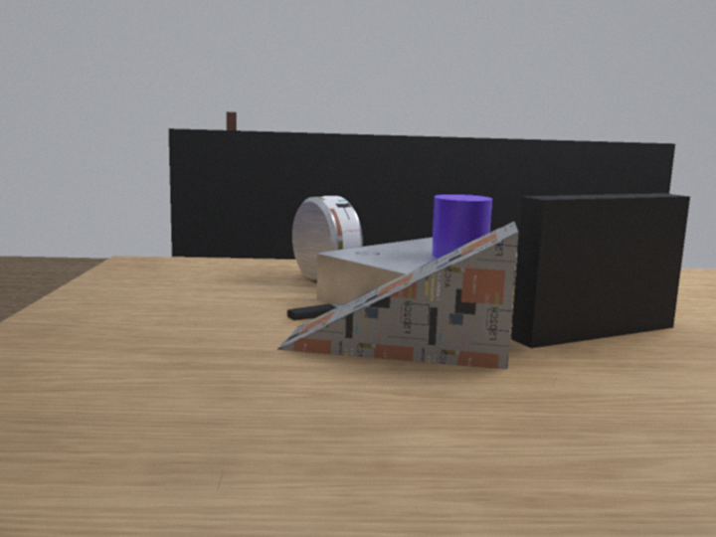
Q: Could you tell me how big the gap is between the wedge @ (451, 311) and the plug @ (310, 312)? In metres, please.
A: ~0.015m
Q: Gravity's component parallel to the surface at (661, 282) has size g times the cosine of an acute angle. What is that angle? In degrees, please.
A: ~0°
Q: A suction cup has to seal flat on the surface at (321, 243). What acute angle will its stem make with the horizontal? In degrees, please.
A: ~0°
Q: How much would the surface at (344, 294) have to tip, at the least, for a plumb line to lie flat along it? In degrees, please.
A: ~0°
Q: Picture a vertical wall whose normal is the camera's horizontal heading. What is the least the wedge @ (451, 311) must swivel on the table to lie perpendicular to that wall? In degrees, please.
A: ~80°
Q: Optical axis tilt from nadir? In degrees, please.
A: ~78°
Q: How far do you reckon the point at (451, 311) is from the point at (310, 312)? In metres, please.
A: ~0.143m
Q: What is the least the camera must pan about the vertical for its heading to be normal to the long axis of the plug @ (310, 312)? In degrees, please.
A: ~33°
